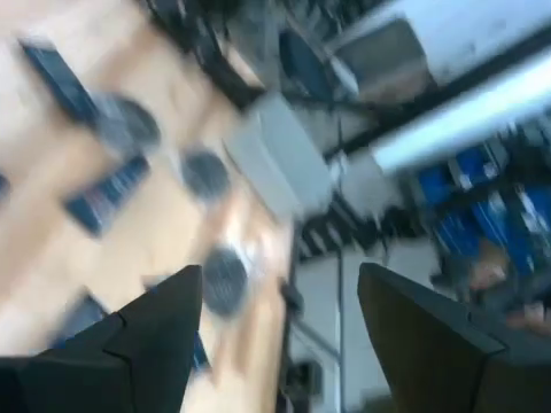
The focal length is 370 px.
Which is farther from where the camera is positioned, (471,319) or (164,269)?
(164,269)

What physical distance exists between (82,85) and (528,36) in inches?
24.68

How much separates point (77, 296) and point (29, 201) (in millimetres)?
94

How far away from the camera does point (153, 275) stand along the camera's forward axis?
0.386 m

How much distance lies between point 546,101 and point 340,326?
3.717 meters

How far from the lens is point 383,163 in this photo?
506.1 cm

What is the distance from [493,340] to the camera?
0.065 metres

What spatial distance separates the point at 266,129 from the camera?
26.71 inches

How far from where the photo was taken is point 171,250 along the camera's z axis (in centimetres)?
42.2

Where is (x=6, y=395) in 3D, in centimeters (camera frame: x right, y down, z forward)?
(-2.6, 1.8, 3.3)

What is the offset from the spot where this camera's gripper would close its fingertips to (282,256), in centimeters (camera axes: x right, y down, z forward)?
(0.8, 6.1, 49.8)

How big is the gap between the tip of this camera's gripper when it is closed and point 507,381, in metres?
0.062

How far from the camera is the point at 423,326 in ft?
0.251

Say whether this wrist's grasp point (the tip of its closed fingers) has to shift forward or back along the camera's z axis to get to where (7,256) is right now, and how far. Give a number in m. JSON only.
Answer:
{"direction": "forward", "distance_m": 0.170}

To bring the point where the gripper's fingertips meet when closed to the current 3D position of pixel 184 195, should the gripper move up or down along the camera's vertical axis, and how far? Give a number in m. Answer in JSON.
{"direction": "up", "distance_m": 0.034}

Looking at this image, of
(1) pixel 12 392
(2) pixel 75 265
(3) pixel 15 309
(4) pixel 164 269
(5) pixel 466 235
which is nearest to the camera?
(1) pixel 12 392

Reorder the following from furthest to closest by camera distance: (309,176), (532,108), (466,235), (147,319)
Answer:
(466,235) > (532,108) > (309,176) > (147,319)

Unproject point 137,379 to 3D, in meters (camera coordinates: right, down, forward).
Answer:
(-0.022, 0.028, 0.058)

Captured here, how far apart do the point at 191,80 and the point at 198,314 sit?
576mm

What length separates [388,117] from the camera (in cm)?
68.1

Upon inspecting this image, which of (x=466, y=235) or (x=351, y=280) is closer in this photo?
(x=351, y=280)

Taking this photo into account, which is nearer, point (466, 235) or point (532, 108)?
point (532, 108)

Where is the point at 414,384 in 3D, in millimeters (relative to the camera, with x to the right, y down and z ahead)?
(30, 38, 80)

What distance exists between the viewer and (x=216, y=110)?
0.632 metres

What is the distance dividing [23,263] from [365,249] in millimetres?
748

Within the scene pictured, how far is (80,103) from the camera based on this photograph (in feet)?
1.233

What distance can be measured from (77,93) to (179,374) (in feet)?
1.256
